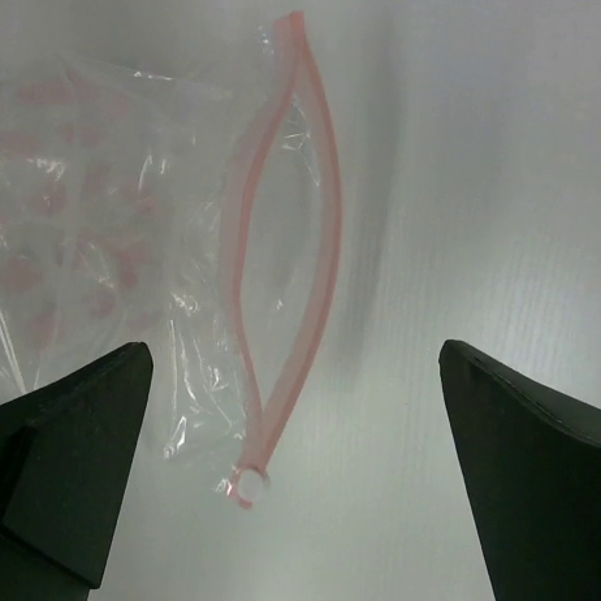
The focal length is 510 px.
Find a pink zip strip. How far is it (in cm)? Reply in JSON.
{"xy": [297, 70], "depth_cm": 30.4}
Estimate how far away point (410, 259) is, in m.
0.31
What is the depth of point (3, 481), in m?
0.08
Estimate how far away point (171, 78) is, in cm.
31.5
